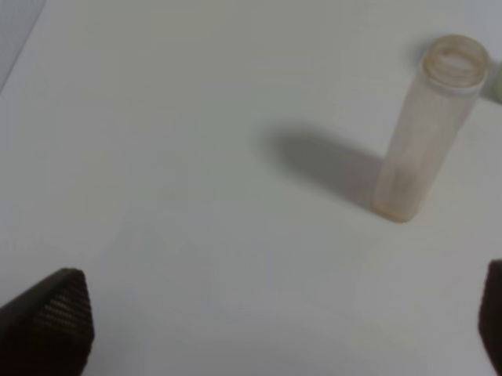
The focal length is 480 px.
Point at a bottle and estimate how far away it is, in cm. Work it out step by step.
Position in the image: (420, 141)
Edge pixels: (399, 114), (454, 139)
Apparent size = √((454 - 399)² + (139 - 114)²) = 60 px
Physical size ≈ 3.8 cm
Depth = focal length · physical size / apparent size = 480 · 3.8 / 60 = 30.4 cm
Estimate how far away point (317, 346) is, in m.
0.314
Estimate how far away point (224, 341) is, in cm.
31.7
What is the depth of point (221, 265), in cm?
35.2
